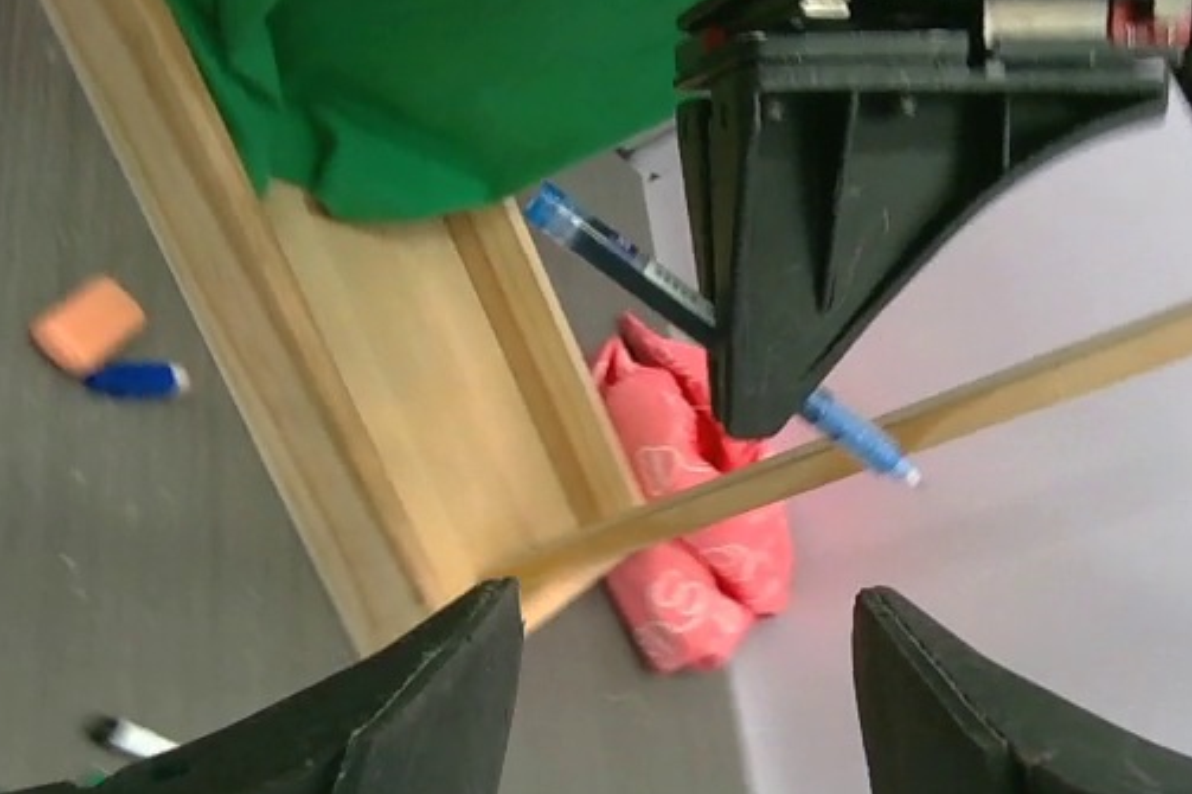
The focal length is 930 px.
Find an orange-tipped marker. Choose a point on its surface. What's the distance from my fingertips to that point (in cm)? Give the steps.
Where the fingertips would meet: pixel (684, 603), depth ~ 14.9 cm
Orange-tipped marker: pixel (98, 321), depth ~ 36.7 cm
Ahead = object depth - fingertip depth = 36.7 - 14.9 = 21.8 cm
Right of the fingertips ~ -23.7 cm
Down from the fingertips ~ -8.6 cm
Total distance = sqrt(ahead**2 + right**2 + down**2) = sqrt(21.8**2 + (-23.7)**2 + (-8.6)**2) = 33.3 cm
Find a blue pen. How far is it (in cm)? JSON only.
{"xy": [555, 214], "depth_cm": 20.1}
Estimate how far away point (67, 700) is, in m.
0.328
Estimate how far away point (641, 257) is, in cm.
21.0
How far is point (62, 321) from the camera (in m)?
0.355
